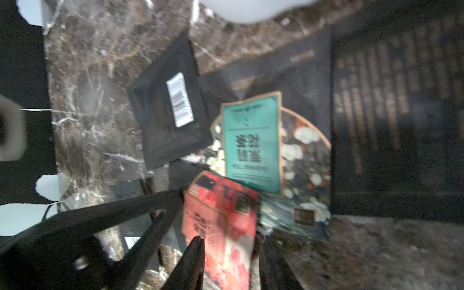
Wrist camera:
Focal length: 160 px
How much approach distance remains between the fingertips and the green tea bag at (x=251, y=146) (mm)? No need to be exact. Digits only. 21
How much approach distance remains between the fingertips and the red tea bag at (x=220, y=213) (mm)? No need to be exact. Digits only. 17
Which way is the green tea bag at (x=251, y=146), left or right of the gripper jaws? right
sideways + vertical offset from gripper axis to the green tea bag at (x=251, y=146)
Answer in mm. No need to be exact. right 12 / up 47
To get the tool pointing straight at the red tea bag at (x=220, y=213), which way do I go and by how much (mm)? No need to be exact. left 7 / up 2
